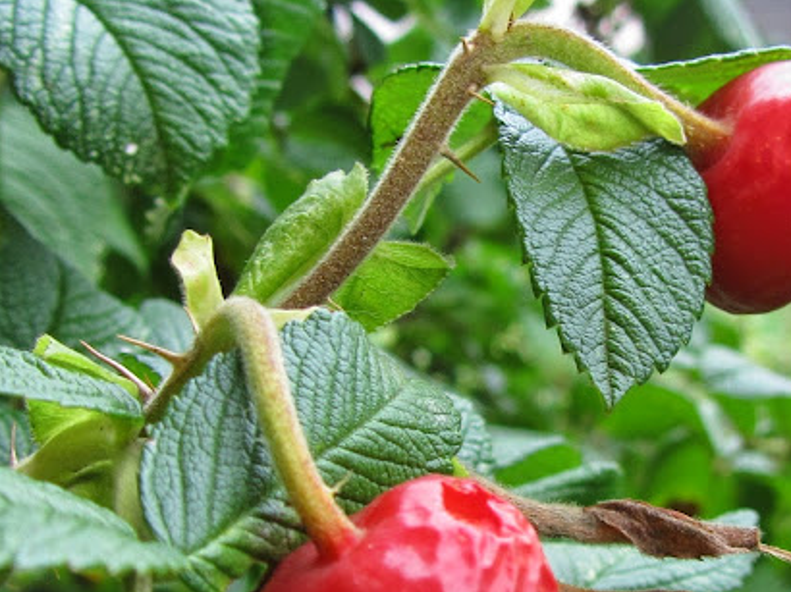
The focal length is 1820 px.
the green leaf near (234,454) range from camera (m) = 0.153
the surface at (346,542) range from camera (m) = 0.142
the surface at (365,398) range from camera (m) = 0.160
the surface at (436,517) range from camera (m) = 0.144
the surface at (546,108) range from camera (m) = 0.168
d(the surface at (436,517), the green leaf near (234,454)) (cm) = 2.1
